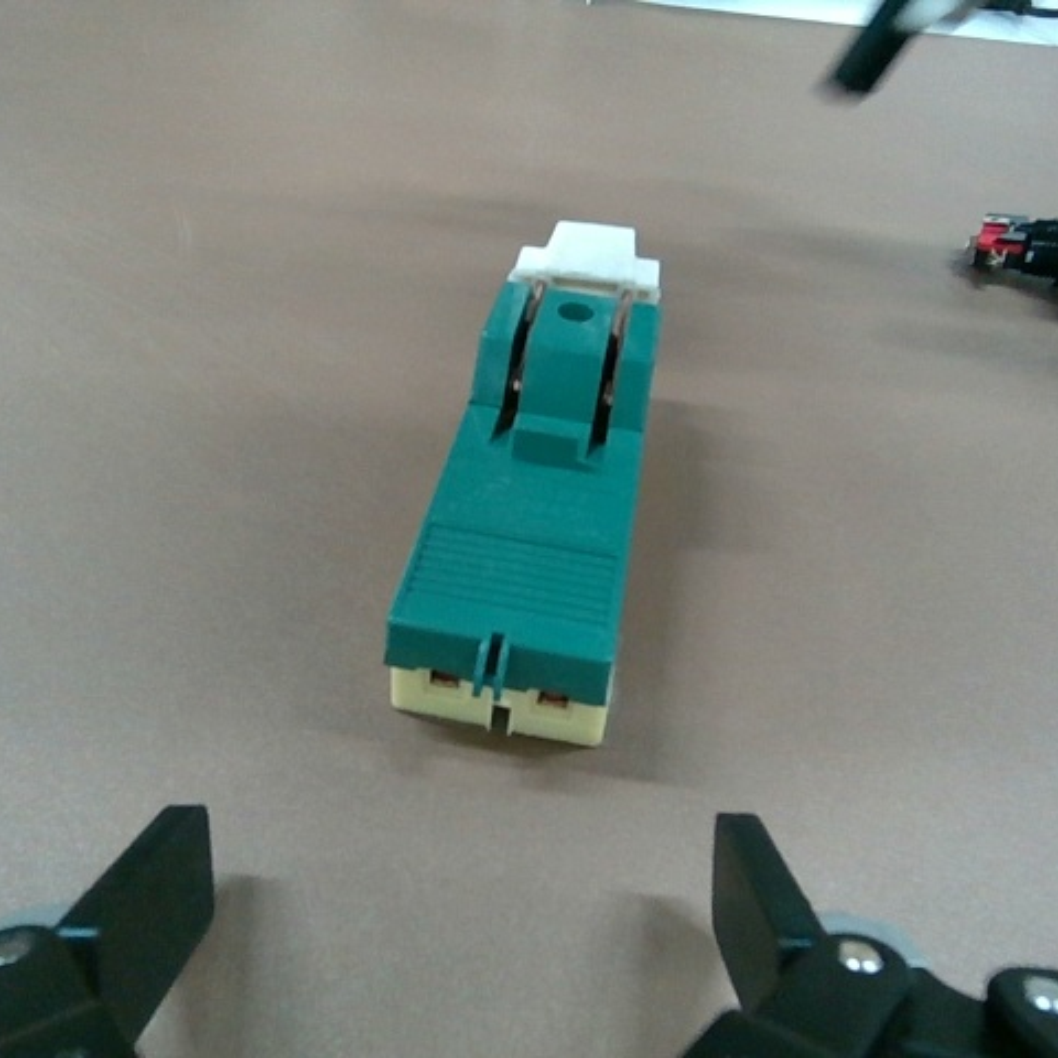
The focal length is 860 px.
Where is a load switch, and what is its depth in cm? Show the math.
Pixel: (521, 541)
Edges: (443, 466), (638, 491)
Size in the image = √((638 − 443)² + (491 − 466)²) = 197 px
True size ≈ 4.3 cm
Distance = focal length × true size ÷ size in the image = 860 × 4.3 ÷ 197 = 18.8 cm
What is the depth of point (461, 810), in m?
0.164
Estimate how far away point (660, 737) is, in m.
0.179
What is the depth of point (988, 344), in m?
0.306
